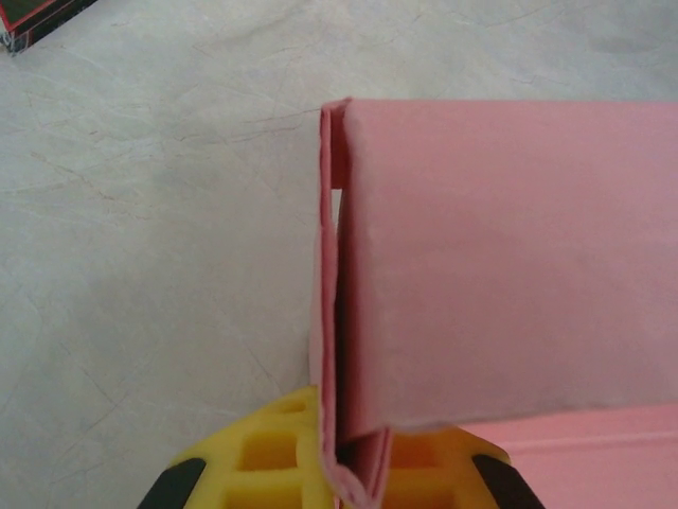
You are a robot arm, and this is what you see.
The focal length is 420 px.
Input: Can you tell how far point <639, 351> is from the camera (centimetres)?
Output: 6.5 cm.
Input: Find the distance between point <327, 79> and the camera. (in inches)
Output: 7.3 in.
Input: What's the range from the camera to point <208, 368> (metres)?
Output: 0.131 m.
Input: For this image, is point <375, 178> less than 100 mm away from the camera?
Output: Yes.
